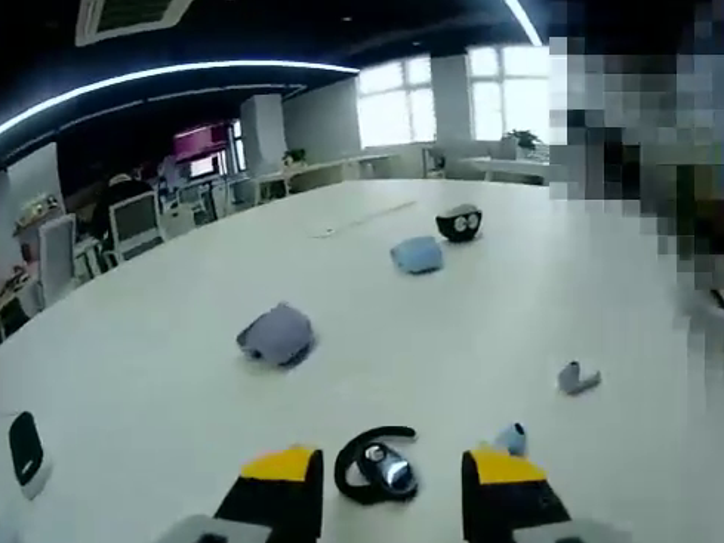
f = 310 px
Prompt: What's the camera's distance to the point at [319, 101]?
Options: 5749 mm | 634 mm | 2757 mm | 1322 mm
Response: 5749 mm

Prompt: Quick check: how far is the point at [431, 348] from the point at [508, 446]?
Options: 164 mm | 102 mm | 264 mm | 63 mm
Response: 102 mm

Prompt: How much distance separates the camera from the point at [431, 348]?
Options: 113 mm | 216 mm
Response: 216 mm

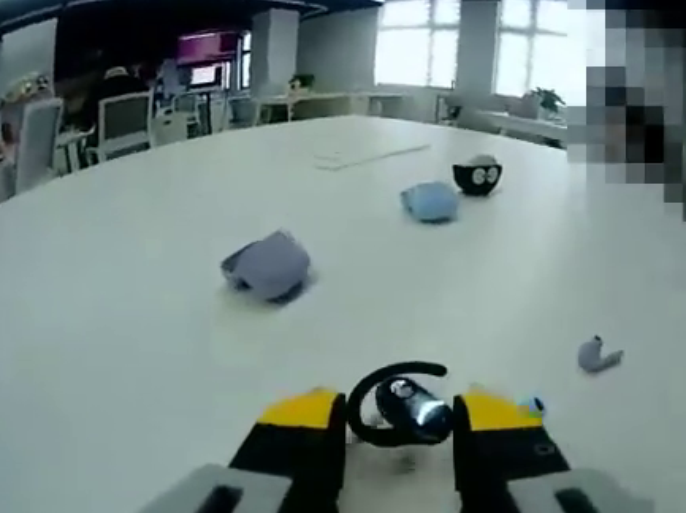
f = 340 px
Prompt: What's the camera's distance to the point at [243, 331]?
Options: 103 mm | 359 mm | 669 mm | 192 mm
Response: 192 mm

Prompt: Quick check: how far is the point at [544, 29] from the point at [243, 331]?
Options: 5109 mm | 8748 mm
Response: 5109 mm

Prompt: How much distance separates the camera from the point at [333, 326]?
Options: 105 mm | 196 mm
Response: 196 mm

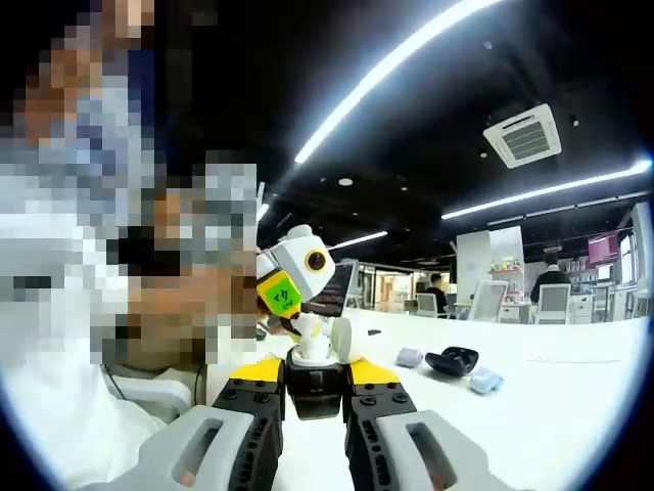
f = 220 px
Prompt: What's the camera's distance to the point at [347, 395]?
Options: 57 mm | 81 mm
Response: 81 mm

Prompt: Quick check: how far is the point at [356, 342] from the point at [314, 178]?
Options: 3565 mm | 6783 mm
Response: 3565 mm

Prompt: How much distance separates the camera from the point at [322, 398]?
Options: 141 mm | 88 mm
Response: 88 mm

